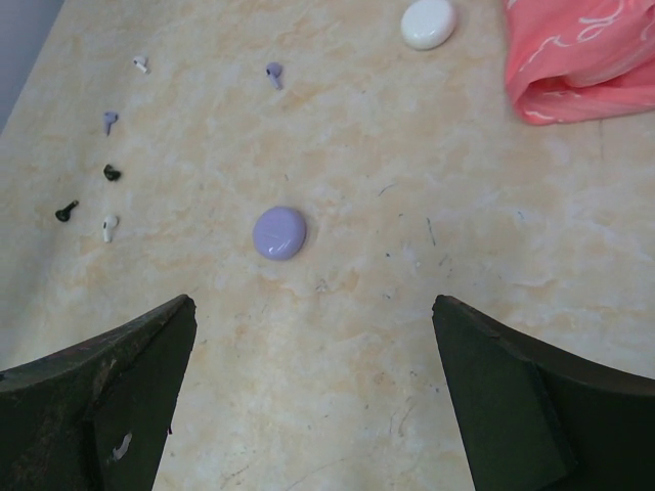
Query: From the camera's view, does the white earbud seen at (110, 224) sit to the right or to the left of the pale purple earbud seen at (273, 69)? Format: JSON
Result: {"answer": "left"}
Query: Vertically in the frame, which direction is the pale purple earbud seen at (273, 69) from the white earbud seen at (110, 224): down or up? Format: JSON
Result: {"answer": "up"}
